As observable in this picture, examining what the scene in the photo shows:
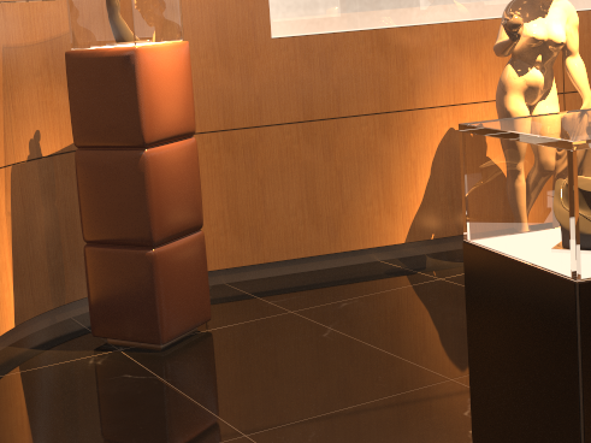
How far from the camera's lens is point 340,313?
5.74 metres

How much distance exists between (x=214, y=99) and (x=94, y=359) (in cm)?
180

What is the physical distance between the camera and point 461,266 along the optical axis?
6558mm

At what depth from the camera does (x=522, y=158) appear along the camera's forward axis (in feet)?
10.1

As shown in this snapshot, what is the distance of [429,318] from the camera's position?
557 cm

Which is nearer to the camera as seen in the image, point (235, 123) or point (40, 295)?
point (40, 295)

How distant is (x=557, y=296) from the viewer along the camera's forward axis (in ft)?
9.85

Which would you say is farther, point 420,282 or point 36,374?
point 420,282

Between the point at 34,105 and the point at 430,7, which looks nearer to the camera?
the point at 34,105

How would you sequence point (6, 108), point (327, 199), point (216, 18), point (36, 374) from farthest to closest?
1. point (327, 199)
2. point (216, 18)
3. point (6, 108)
4. point (36, 374)

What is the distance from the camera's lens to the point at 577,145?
9.35 ft

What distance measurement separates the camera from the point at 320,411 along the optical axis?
4.41 m

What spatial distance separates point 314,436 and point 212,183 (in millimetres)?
2447

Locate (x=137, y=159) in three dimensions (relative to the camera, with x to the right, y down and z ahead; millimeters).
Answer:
(-756, -296, 5072)

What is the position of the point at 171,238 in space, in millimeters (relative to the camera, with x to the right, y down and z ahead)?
(-614, 87, 5269)

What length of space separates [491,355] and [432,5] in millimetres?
3660

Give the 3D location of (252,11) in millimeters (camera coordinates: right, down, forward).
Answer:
(-253, -1231, 6206)

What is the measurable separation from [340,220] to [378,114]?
0.69 meters

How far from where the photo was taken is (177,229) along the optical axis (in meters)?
5.30

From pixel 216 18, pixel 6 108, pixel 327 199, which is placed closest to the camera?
pixel 6 108

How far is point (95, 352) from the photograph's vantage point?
17.4 feet

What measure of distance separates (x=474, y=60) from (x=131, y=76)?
2613 millimetres

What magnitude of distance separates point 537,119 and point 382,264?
3.43 meters
